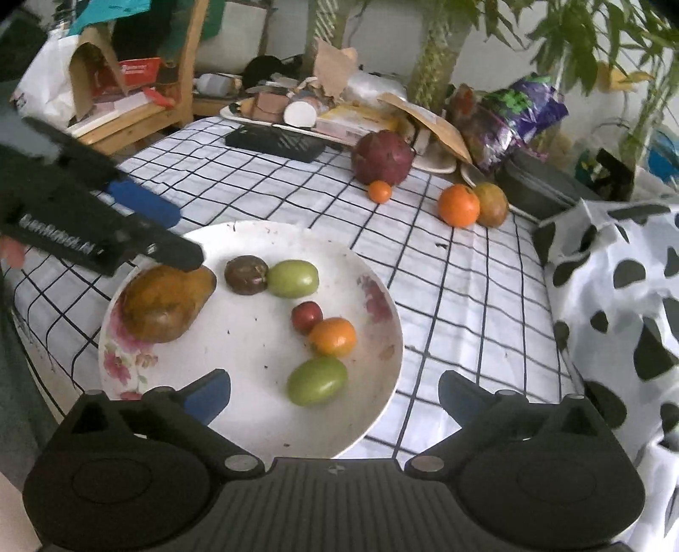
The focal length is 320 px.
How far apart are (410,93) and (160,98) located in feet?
2.15

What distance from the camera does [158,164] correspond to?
1.211 feet

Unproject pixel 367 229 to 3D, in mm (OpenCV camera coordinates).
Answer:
(32, -69, 325)

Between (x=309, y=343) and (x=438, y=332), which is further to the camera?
(x=438, y=332)

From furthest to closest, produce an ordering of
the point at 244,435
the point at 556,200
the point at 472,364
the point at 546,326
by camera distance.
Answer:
the point at 556,200, the point at 546,326, the point at 472,364, the point at 244,435

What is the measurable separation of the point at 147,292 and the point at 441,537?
19.9cm

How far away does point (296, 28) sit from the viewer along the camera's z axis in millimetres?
830

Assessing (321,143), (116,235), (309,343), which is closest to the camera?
(116,235)

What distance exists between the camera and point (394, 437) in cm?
18.7

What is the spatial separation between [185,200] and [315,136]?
9.17 inches

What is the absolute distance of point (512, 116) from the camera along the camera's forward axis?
381mm

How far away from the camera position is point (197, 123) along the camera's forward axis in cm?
47.1

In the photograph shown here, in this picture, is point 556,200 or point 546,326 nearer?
point 546,326

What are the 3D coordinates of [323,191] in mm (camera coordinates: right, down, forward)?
(-16, -124, 365)

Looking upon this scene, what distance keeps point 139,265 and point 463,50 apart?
1.09 metres

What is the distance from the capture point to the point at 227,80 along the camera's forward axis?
79.4 cm

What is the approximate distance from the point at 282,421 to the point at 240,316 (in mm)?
85

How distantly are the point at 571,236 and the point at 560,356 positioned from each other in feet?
0.57

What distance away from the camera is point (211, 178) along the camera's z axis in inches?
13.98

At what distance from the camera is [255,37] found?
776 millimetres

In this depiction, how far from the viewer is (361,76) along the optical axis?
510 millimetres

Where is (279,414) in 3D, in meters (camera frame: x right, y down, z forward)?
(-0.035, 0.072, 0.182)

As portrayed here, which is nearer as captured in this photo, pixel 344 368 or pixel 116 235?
pixel 116 235
